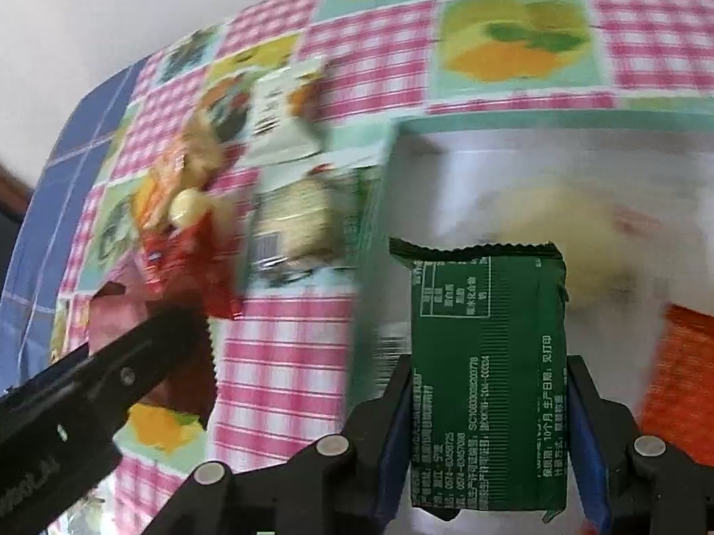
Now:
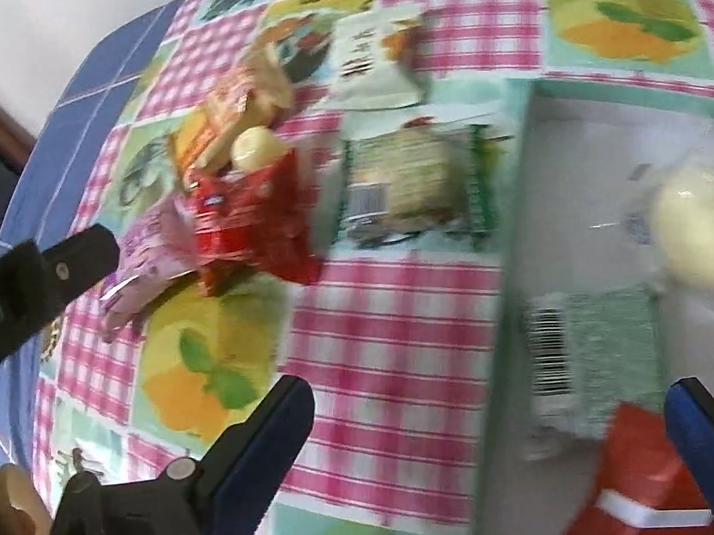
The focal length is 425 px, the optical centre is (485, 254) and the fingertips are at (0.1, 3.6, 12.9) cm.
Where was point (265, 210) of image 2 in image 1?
[191, 263]
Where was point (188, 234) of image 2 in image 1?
[142, 285]
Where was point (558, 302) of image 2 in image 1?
[400, 330]
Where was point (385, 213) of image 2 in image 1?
[281, 257]
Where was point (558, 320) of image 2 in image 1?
[399, 346]
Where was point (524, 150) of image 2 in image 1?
[386, 189]
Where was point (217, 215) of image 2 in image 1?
[156, 269]
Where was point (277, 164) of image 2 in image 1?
[200, 222]
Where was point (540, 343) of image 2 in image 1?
[386, 366]
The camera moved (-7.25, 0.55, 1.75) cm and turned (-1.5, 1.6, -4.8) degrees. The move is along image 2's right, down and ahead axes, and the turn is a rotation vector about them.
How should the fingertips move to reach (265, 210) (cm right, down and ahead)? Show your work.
Match in image 1: (191, 263)
Lens distortion: too large to triangulate
Estimated depth: about 18.4 cm
Right of the camera: about -10.6 cm
Down from the camera: about -2.1 cm
Offset = (right, down, depth) - fingertips = (-10.6, -2.1, 18.4) - (0.1, 3.6, 12.9) = (-10.7, -5.7, 5.5) cm
Between the fingers? no
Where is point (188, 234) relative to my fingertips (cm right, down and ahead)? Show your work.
Match in image 1: (142, 285)
Lens distortion: too large to triangulate
Estimated depth: about 20.2 cm
Right of the camera: about -17.2 cm
Down from the camera: about -1.2 cm
Offset = (right, down, depth) - fingertips = (-17.2, -1.2, 20.2) - (0.1, 3.6, 12.9) = (-17.3, -4.8, 7.3) cm
Between the fingers? no
